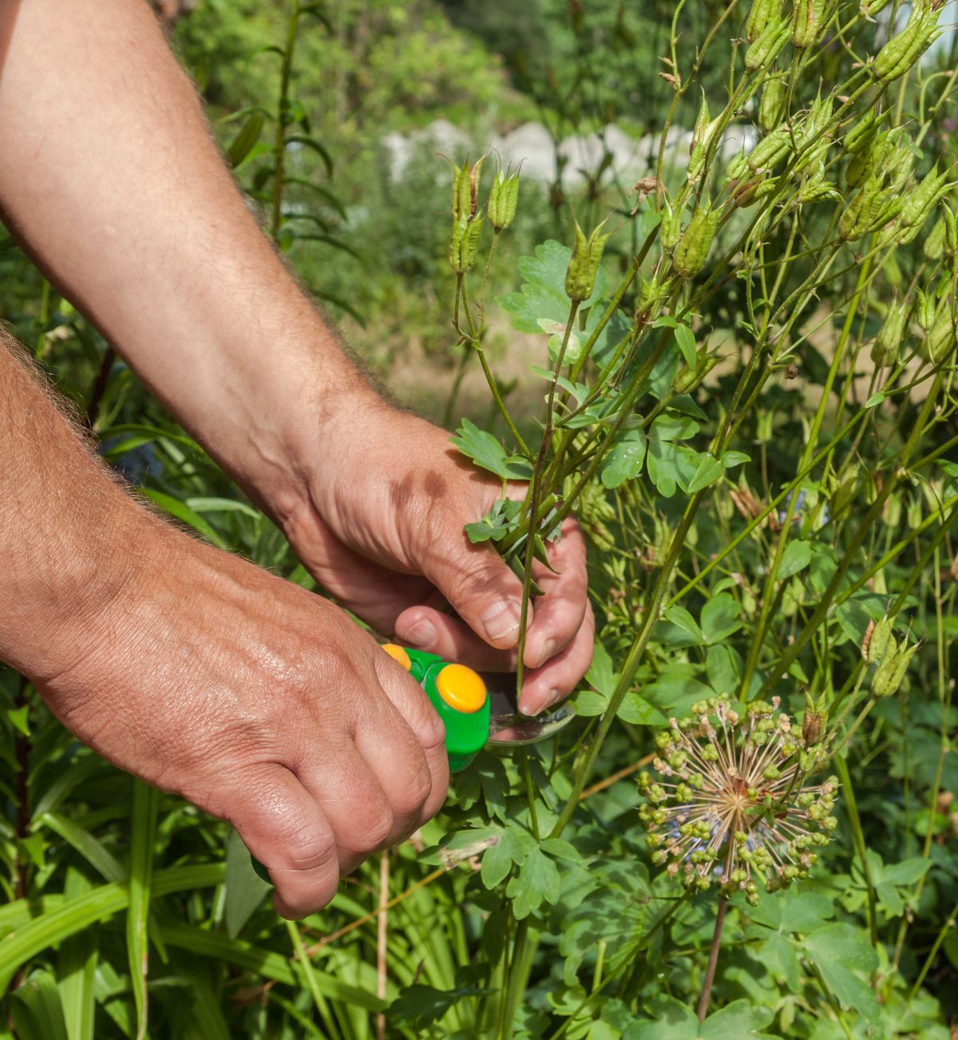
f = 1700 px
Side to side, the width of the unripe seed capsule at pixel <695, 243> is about 0.4 in.
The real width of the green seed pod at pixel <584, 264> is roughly 0.4 in.
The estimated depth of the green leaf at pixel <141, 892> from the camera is 38.7 in.
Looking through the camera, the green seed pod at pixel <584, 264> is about 24.6 in away.
